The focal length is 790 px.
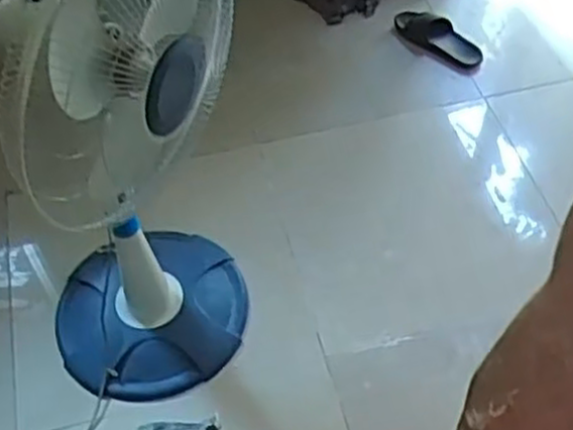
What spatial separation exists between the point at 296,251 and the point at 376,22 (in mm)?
799

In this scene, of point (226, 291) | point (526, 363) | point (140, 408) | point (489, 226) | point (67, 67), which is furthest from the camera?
point (489, 226)

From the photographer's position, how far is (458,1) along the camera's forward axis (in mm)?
2346

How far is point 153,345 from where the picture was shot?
5.191 feet

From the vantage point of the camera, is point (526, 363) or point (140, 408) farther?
point (140, 408)

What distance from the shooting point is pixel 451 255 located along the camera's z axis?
1.833 meters

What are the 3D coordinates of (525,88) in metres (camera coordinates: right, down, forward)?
(0.657, -0.348, 2.141)

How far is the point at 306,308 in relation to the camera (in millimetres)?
1699

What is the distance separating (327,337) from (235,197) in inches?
15.49

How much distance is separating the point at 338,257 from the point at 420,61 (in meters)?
0.687

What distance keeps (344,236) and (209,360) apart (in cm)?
41.7

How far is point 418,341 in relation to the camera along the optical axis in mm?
1626

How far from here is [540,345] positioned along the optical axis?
0.996ft

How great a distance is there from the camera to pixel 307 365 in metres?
1.617

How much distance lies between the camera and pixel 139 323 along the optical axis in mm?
1594

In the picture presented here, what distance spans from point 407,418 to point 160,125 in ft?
2.748

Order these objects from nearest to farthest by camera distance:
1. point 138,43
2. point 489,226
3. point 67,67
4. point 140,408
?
point 67,67, point 138,43, point 140,408, point 489,226

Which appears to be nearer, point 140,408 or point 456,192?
point 140,408

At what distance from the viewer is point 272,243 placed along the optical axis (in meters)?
1.806

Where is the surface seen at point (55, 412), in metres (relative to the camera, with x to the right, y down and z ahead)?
(-0.447, 0.382, 1.558)

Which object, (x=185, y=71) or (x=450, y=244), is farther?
(x=450, y=244)

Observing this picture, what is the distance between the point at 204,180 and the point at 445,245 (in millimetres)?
579

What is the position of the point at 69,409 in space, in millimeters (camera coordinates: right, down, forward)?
(-423, 378, 1562)
